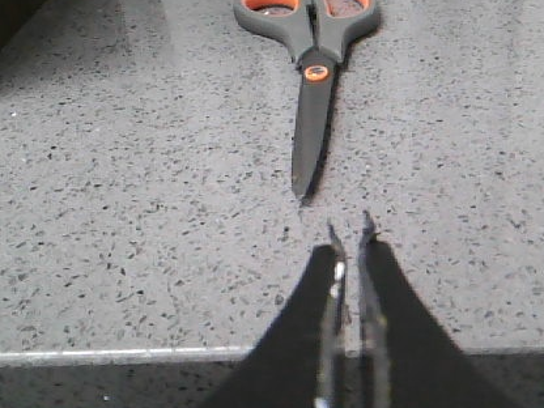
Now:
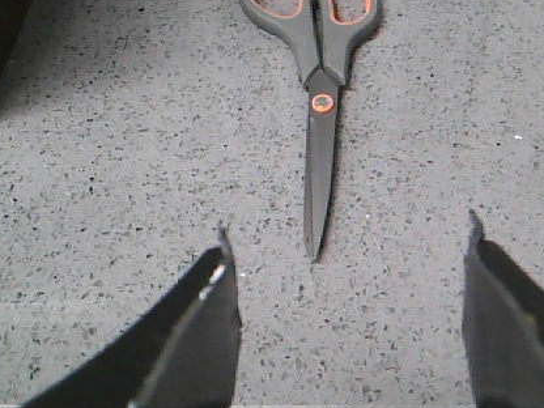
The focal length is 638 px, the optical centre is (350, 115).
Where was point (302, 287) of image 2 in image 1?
[288, 228]
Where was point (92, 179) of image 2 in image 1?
[53, 148]
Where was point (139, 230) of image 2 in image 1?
[98, 187]
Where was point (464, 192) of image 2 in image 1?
[481, 142]
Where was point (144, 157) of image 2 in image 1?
[115, 128]
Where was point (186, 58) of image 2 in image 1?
[174, 56]
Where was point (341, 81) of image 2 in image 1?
[338, 59]
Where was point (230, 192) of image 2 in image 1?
[209, 152]
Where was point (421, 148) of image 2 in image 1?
[428, 110]
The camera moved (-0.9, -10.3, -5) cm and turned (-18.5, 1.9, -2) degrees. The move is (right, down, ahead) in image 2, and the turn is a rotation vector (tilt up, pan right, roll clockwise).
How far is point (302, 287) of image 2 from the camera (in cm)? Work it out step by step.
Same point in image 1: (288, 228)
Lens distortion: small
Corrected for the turn = (288, 228) rotated by (18.5, -1.9, 2) degrees = (266, 18)
Shift in y = 18 − 287 = -269 px
Pixels from centre = 18 − 115 = -97 px
Depth = (focal length × move down − pixels from centre × move ahead) ÷ shift = (638 × (-10.3) − (-97) × (-5)) ÷ (-269) = (-6571.4 − 485) ÷ (-269) = -7056.4 ÷ (-269) = 26.2 cm
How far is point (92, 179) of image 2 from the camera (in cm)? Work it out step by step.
Same point in image 1: (53, 148)
Lens distortion: small
Corrected for the turn = (53, 148) rotated by (18.5, -1.9, 2) degrees = (17, -75)
Shift in y = -75 − 179 = -254 px
Pixels from centre = -75 − 115 = -190 px
Depth = (focal length × move down − pixels from centre × move ahead) ÷ shift = (638 × (-10.3) − (-190) × (-5)) ÷ (-254) = (-6571.4 − 950) ÷ (-254) = -7521.4 ÷ (-254) = 29.6 cm
